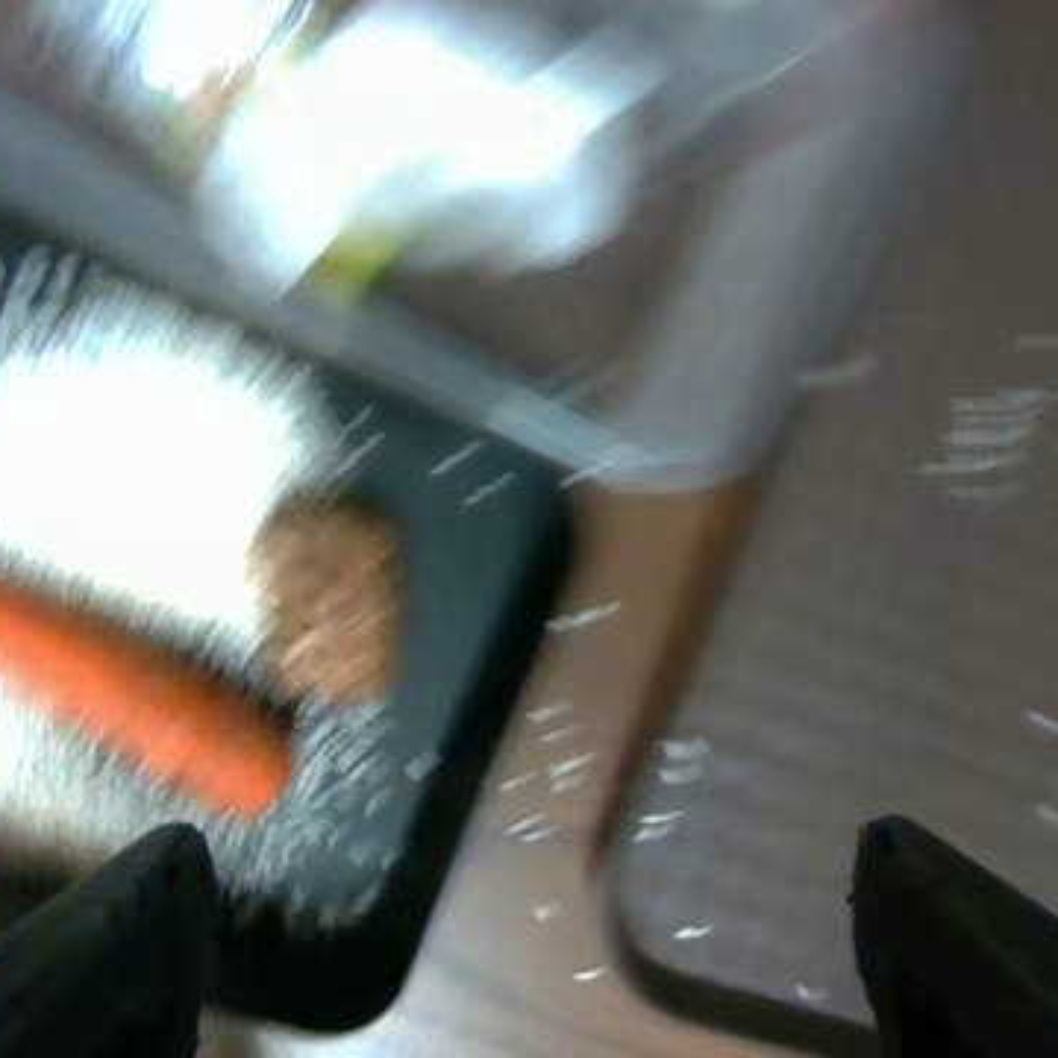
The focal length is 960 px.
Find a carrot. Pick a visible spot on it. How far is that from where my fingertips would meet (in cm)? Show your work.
Where the fingertips would meet: at (522, 868), depth ≈ 9.5 cm
Carrot: at (92, 674), depth ≈ 29.0 cm
Ahead = object depth − fingertip depth = 29.0 − 9.5 = 19.5 cm
Right of the fingertips ≈ -13.3 cm
Down from the fingertips ≈ 1.0 cm
Distance = √(ahead² + right² + down²) = √(19.5² + (-13.3)² + 1.0²) = 23.6 cm
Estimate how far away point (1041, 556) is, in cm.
35.6
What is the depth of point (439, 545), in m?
0.312
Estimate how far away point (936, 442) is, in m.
0.344
